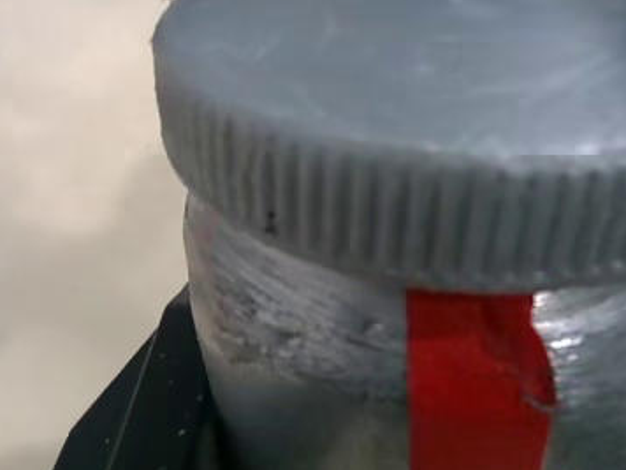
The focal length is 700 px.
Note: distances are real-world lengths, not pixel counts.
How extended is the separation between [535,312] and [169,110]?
0.033 m

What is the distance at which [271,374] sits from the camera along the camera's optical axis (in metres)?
0.057

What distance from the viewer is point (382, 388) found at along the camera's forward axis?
54 mm

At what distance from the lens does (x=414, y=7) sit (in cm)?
6.1

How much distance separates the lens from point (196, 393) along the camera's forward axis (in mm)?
66

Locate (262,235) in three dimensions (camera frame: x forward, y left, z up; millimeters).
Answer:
(54, 4, 0)

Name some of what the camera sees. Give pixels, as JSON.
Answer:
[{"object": "grey ribbed lid", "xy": [472, 81]}]

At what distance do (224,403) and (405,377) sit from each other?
0.019 meters

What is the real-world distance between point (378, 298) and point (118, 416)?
0.029 m

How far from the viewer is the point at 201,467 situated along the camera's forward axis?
0.204 feet

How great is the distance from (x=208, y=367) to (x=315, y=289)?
1.6 centimetres

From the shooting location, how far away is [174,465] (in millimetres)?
60

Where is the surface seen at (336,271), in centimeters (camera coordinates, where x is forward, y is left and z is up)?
(5.3, -0.2, -0.3)

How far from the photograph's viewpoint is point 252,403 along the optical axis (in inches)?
2.37

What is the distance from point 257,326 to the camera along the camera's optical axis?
5.7 cm
